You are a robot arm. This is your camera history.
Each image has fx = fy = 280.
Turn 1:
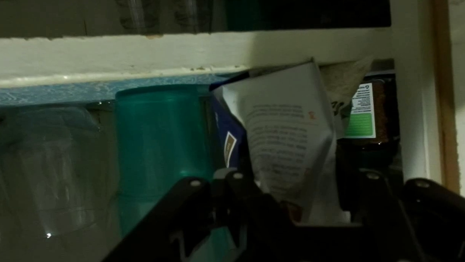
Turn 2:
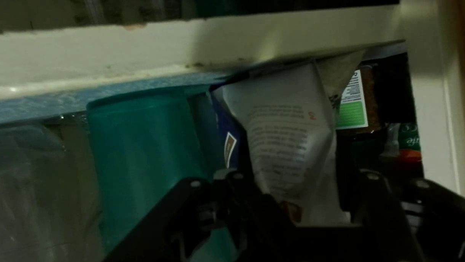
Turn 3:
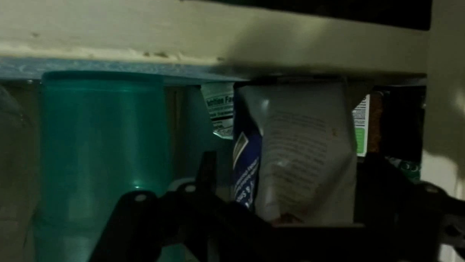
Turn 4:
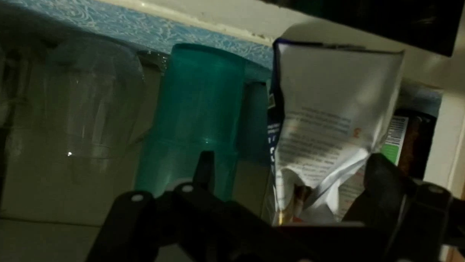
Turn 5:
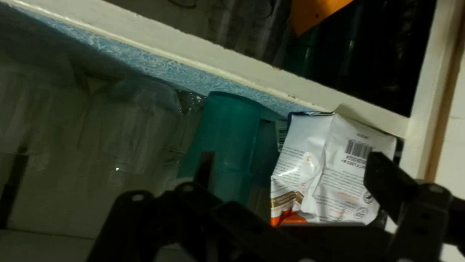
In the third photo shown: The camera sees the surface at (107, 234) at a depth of 8.9 centimetres.
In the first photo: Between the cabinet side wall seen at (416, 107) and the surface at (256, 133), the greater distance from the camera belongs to the cabinet side wall seen at (416, 107).
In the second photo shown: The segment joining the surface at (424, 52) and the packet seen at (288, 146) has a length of 10.8 centimetres.
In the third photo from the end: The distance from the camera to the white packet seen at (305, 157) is 13.5 centimetres.
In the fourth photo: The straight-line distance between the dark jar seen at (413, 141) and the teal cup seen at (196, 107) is 27.2 centimetres.
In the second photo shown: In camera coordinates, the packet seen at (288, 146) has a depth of 14.4 centimetres.
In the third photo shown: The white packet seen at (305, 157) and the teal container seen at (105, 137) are 11.1 centimetres apart.
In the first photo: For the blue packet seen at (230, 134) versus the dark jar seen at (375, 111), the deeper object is the dark jar.
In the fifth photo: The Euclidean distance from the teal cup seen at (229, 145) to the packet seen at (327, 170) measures 10.5 centimetres.
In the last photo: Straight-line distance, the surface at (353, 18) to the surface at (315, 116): 30.2 centimetres.
